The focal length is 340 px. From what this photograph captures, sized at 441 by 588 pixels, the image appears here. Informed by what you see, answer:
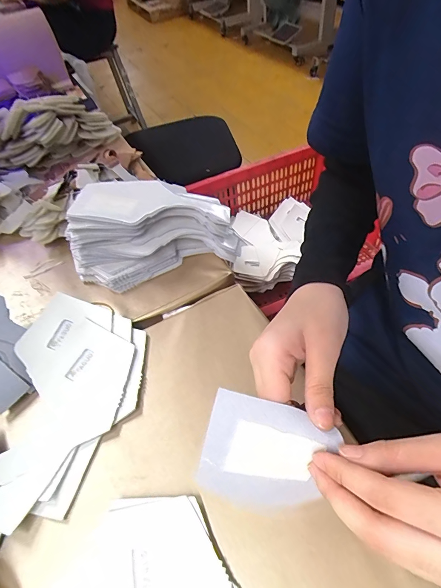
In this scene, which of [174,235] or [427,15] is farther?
[174,235]

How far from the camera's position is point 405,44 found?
21.0 cm

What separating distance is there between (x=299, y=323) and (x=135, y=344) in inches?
7.64

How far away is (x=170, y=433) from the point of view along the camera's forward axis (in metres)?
0.312

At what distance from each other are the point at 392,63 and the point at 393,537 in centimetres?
27.6

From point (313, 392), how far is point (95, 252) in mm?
299

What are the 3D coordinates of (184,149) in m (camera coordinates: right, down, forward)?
(-0.154, -0.626, 1.489)

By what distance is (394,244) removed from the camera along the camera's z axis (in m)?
0.281

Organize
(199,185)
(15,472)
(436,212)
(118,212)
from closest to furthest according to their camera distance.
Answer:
(436,212) → (15,472) → (118,212) → (199,185)

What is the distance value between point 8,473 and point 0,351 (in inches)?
4.42

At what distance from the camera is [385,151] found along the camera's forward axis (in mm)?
257

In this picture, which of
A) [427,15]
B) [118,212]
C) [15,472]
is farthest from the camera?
[118,212]

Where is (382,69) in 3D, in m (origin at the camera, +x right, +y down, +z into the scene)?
(0.109, -0.151, 0.230)

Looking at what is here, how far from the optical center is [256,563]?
0.250m

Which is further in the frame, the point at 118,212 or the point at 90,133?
the point at 90,133

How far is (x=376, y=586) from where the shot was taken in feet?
0.785

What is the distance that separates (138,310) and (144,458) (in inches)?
6.30

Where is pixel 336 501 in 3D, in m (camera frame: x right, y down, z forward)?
(0.065, 0.116, 0.192)

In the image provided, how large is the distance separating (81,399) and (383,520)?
0.268 m

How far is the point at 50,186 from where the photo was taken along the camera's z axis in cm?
46.3

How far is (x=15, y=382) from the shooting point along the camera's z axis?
33.5 cm

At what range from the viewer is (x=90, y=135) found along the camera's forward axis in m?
0.608

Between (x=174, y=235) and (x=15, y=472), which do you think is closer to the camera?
(x=15, y=472)
